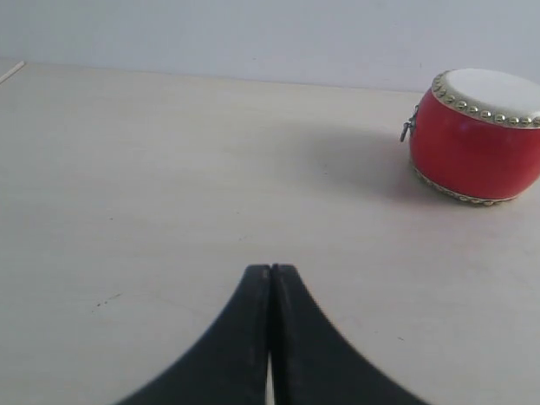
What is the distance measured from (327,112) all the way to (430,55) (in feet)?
0.637

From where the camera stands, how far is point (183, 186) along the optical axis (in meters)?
0.442

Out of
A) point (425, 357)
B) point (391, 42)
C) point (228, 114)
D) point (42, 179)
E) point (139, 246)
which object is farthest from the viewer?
point (391, 42)

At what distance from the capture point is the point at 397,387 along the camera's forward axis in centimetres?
6.7

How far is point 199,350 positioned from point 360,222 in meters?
0.353

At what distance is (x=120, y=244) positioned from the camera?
0.373m

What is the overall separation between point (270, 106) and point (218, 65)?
0.125 metres

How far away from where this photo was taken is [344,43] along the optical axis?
2.073 feet

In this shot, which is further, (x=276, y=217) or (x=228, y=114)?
(x=228, y=114)

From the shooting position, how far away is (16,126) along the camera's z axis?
516mm

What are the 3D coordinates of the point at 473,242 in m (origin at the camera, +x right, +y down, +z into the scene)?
(0.190, 0.037, 0.403)

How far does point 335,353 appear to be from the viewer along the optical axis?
0.076 metres

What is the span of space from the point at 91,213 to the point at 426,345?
30.6 centimetres

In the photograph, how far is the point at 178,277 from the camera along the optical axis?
34.9 centimetres

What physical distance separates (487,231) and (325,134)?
222mm

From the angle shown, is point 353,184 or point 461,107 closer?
point 461,107

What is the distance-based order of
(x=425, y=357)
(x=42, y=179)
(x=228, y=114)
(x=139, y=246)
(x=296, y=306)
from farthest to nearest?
(x=228, y=114), (x=42, y=179), (x=139, y=246), (x=425, y=357), (x=296, y=306)

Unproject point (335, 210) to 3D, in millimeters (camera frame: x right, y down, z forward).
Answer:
(66, 8, 427)

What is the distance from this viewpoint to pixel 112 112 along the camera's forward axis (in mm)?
559

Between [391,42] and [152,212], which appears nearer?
[152,212]

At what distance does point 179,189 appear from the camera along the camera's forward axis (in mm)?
439

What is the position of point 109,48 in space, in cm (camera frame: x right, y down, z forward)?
(-24.4, -23.4, 64.5)

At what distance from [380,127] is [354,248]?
24.3 centimetres
